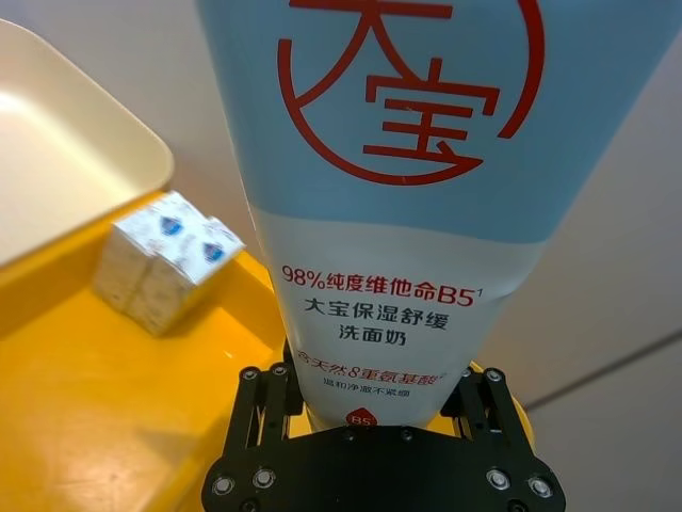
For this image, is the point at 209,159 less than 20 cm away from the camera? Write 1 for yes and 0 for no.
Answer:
0
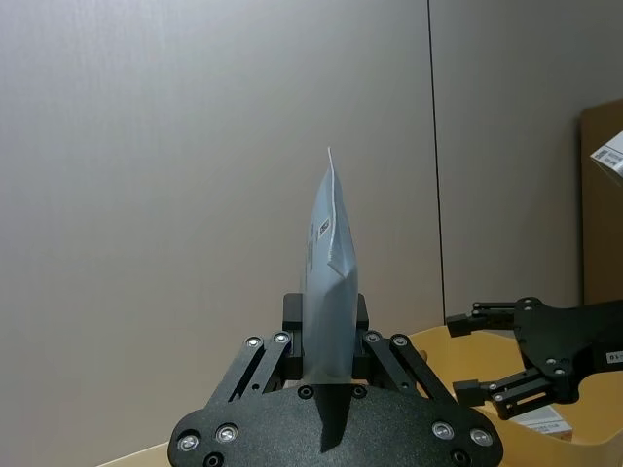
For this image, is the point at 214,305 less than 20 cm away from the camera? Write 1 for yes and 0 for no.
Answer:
0
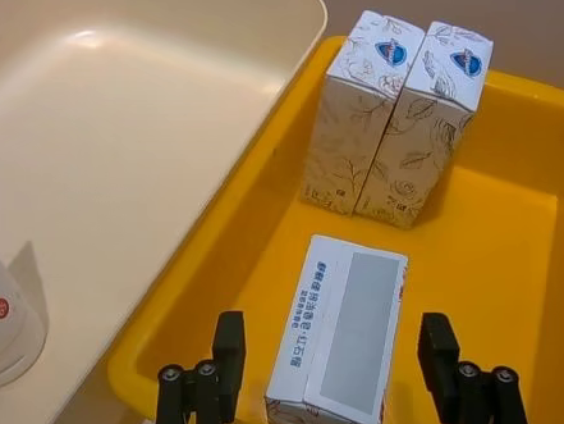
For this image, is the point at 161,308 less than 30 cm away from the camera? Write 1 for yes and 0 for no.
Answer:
1
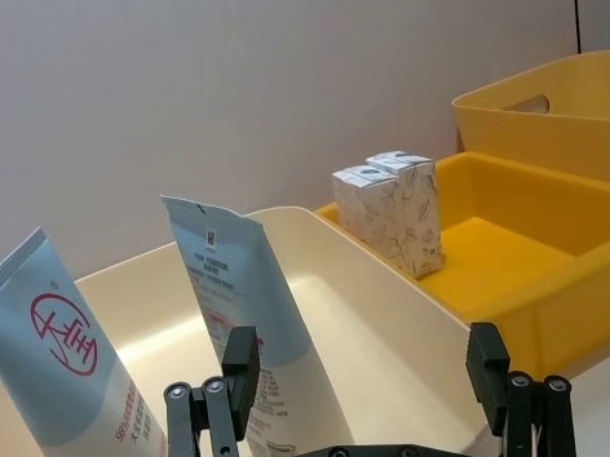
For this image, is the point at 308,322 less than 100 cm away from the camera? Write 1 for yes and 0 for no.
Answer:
1
